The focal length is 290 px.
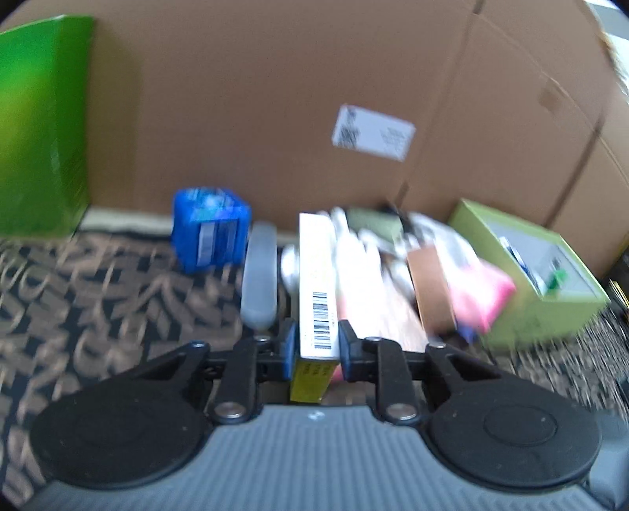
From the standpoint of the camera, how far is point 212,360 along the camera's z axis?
0.090 m

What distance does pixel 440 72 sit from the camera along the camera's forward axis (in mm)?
231

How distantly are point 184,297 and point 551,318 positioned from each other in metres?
0.387

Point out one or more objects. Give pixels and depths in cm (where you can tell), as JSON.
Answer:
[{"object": "tall green box", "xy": [39, 126]}, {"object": "translucent case", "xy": [260, 283], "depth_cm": 24.4}, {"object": "blue cube box", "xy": [210, 230], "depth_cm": 22.7}, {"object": "yellow box", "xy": [317, 283], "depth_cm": 16.2}]

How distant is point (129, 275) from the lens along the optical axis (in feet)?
0.692

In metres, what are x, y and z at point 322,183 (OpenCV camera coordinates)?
(0.008, -0.076, 0.300)

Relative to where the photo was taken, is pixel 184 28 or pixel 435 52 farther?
pixel 435 52

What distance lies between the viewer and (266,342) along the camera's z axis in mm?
105

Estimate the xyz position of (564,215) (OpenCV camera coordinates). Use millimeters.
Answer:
(470, -76, 400)

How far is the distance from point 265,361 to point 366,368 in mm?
36

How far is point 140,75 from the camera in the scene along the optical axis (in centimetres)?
19.2

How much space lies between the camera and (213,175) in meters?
0.273

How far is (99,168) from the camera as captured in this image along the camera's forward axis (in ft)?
0.781

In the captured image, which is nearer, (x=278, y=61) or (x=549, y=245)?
(x=278, y=61)

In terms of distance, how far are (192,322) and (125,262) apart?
0.090m

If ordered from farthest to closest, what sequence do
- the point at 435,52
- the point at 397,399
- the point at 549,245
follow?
the point at 549,245 > the point at 435,52 > the point at 397,399

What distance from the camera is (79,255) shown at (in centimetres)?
20.4

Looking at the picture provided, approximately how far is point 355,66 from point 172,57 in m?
0.165
